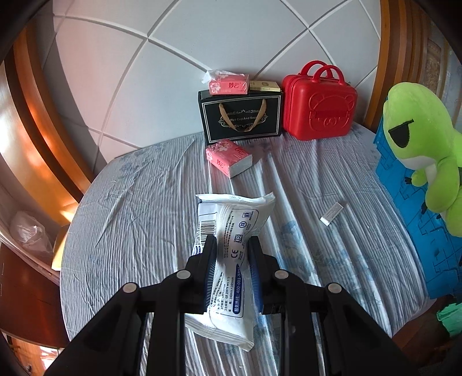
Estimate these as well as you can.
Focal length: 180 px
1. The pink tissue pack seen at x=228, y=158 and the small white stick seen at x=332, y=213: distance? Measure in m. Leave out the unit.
0.317
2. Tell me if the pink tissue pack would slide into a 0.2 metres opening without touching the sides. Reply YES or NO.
YES
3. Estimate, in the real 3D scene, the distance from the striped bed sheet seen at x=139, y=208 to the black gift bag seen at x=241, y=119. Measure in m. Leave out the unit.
0.435
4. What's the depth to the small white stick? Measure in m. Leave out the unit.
0.397
